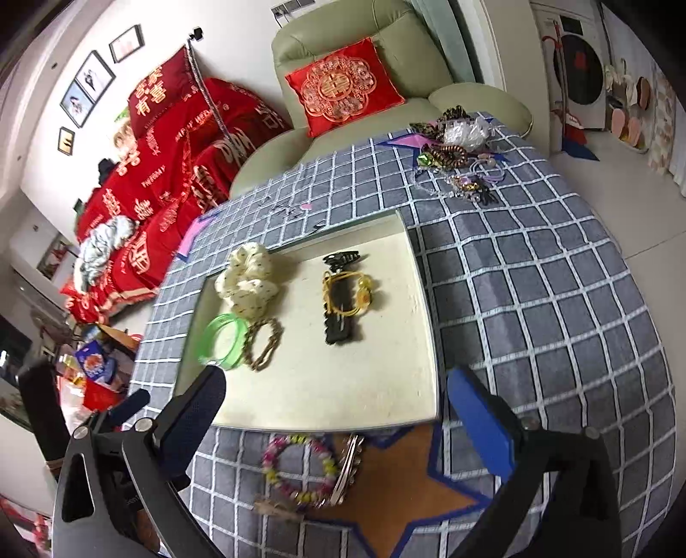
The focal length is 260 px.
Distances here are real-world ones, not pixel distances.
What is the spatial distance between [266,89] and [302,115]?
634 mm

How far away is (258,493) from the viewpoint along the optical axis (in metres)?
0.19

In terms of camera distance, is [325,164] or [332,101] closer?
[325,164]

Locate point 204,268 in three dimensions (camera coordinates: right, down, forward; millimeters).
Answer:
(-246, -46, 448)

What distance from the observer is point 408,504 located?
14.3cm

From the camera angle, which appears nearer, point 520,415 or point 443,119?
point 520,415

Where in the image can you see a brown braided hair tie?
(264, 344)

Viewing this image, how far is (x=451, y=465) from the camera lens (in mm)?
149

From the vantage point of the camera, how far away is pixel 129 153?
130.5 centimetres

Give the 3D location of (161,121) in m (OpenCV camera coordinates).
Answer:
(-1.139, -1.122, 1.159)

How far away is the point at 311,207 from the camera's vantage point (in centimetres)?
39.5

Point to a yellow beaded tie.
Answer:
(347, 292)

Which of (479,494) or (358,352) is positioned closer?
(479,494)

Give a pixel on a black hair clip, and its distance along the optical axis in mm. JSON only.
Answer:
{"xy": [339, 326], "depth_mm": 246}

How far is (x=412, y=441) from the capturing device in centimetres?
17.2

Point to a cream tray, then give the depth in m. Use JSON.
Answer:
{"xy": [412, 386], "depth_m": 0.195}

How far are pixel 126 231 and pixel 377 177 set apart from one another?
6.605 ft

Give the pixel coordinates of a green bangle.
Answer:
(221, 339)

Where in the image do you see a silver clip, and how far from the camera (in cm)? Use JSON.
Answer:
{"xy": [347, 468], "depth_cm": 17.4}

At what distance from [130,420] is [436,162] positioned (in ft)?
2.11

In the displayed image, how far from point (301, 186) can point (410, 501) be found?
0.48 meters

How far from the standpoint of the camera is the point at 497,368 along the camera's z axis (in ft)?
0.56

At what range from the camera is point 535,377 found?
0.15m
